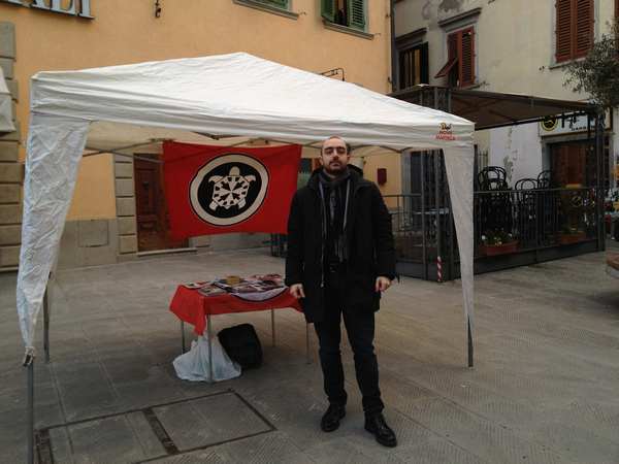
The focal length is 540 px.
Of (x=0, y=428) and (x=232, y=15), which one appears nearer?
(x=0, y=428)

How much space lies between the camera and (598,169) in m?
10.5

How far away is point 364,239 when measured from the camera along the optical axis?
124 inches

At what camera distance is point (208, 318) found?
4.08 meters

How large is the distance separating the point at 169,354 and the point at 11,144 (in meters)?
6.39

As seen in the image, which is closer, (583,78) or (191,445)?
(191,445)

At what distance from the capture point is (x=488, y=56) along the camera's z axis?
1488cm

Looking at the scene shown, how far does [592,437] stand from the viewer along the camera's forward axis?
308 cm

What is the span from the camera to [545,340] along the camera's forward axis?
16.4ft

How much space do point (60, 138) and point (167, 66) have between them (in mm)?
1220

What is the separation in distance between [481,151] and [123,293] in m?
11.0

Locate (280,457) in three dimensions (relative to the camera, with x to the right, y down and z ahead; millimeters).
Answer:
(-159, 1219, 2938)

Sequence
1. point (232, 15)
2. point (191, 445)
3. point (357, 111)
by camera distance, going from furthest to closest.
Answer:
point (232, 15)
point (357, 111)
point (191, 445)

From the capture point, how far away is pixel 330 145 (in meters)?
3.17

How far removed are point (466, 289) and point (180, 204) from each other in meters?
2.38

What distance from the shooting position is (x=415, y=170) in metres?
15.6

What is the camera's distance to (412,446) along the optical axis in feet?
9.89

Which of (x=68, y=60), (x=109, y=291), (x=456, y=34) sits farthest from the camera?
(x=456, y=34)

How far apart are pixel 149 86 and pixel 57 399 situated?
7.37 ft

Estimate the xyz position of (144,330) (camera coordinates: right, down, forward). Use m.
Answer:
(-1.69, 1.01, 5.59)

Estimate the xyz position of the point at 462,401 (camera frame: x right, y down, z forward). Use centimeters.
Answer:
(102, 113, 362)

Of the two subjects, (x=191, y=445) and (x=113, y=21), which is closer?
(x=191, y=445)

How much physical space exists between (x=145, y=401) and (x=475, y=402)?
2225mm
